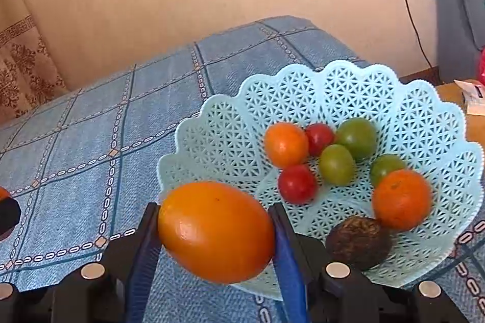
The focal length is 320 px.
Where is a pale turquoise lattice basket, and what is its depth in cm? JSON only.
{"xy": [424, 129], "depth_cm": 19.9}
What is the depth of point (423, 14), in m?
1.142
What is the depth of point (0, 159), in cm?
44.9
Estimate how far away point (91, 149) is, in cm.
38.9
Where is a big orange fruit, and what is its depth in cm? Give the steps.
Location: (285, 141)
Edges: (265, 150), (306, 137)
Apparent size = √((306 − 265)² + (150 − 137)²) = 43 px
Physical size ≈ 3.4 cm
Distance = focal length × physical size ÷ apparent size = 320 × 3.4 ÷ 43 = 25.3 cm
